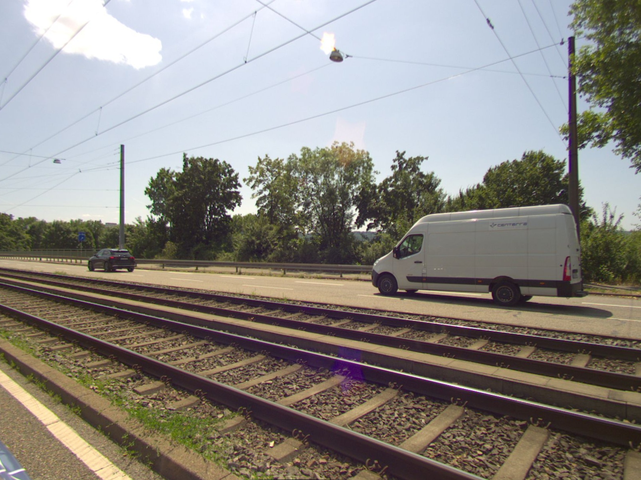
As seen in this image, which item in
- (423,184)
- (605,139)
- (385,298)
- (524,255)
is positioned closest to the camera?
(524,255)

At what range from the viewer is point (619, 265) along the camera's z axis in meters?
9.77

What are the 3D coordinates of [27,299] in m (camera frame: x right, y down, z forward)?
(-9.10, 1.80, 11.94)

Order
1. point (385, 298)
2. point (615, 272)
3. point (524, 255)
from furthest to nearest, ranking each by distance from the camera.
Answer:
point (385, 298) → point (524, 255) → point (615, 272)

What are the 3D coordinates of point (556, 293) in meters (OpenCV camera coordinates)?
(6.15, 1.36, 10.78)

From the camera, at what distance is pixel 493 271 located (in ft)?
37.7

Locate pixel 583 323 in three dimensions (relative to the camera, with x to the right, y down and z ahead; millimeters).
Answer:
(5391, 1664, 8503)

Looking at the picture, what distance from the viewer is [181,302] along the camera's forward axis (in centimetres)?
1126

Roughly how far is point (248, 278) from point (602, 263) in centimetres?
1751

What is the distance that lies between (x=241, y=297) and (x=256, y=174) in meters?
26.9

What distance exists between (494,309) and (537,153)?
35238 millimetres

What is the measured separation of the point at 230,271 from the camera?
29.7 m

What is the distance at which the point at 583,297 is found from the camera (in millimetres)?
10223

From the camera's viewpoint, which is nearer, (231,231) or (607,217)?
(607,217)

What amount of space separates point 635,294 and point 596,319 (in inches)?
52.9

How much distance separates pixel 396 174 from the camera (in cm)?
3460

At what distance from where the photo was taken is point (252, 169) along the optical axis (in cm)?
3758

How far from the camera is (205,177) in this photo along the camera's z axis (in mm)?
36993

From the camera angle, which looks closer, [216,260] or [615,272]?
[615,272]

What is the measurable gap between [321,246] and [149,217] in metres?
21.6

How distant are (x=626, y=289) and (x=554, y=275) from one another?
1461mm

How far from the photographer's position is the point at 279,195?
32595 millimetres
